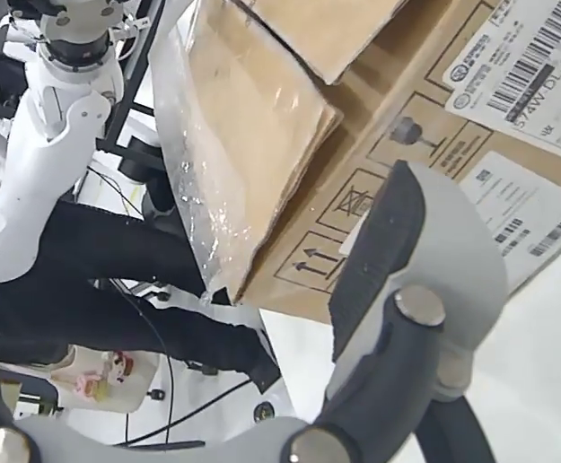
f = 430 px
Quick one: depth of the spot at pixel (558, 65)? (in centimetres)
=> 19.2
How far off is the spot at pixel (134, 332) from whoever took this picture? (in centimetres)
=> 107.6
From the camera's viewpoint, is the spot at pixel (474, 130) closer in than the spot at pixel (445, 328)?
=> No
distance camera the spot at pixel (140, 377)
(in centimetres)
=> 134.1
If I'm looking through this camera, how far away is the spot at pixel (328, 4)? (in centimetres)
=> 20.2
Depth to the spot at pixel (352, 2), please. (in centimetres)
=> 18.7
